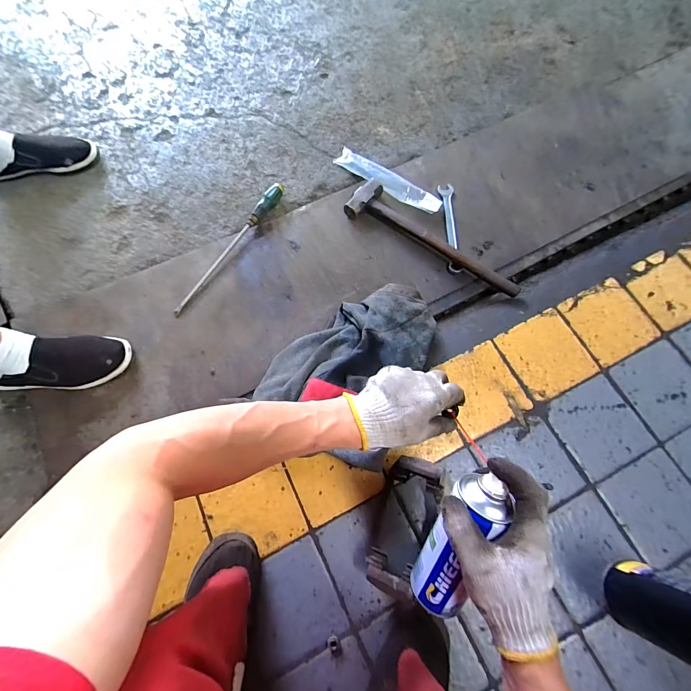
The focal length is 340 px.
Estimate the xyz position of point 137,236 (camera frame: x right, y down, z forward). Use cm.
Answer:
(-48.2, -25.3, 79.3)

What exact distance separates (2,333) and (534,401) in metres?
0.94

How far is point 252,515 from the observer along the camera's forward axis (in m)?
0.58

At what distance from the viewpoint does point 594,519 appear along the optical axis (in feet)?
1.87

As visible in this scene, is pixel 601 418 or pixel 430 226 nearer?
pixel 601 418

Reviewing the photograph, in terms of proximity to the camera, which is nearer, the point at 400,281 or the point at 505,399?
the point at 505,399

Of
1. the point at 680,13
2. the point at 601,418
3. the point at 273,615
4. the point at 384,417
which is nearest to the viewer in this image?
the point at 384,417

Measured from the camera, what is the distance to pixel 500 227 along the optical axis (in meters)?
0.79

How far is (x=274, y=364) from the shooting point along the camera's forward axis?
0.67 m

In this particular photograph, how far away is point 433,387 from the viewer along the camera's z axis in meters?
0.43

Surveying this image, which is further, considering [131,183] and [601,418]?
[131,183]

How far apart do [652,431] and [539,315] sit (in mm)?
279

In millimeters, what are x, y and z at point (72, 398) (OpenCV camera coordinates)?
(-519, 100, 651)

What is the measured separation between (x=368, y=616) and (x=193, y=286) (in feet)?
2.26

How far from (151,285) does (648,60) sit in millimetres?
1457

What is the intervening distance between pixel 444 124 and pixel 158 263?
79.7 cm

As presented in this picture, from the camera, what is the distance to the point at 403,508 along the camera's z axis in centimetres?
58.5

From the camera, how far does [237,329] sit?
0.71 m

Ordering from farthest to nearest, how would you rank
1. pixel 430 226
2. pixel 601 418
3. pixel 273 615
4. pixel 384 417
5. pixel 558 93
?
pixel 558 93, pixel 430 226, pixel 601 418, pixel 273 615, pixel 384 417

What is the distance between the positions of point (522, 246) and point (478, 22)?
75.4cm

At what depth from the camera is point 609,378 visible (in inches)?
26.06

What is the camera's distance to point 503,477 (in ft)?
1.09

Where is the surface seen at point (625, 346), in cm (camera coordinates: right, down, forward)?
(54.3, 0.3, 66.6)
